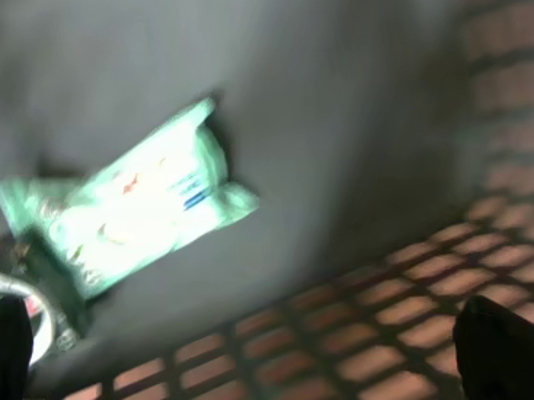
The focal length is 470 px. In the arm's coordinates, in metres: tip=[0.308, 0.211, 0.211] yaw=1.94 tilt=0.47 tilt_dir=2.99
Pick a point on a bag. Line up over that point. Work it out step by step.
Bag: at (111, 220)
Spot straight below the gripper: (158, 199)
Gap right in the picture ~ -0.026 m
Gap up in the picture ~ -0.011 m
Picture right, in the arm's axes = (cos(yaw), sin(yaw)) = (cos(1.94), sin(1.94)) = (-0.361, 0.933)
Picture up, in the arm's axes = (-sin(yaw), cos(yaw)) = (-0.933, -0.361)
Move = gap right * picture right + gap up * picture up = -0.026 * (-0.361, 0.933) + (-0.011) * (-0.933, -0.361) = (0.020, -0.020) m
Goal = tip + move = (0.308, 0.211) + (0.020, -0.020) = (0.328, 0.191) m
Length of the move = sqrt(0.020**2 + (-0.020)**2) = 0.028 m
Lined up already (within 0.02 m)? 0.028 >= 0.02, so no
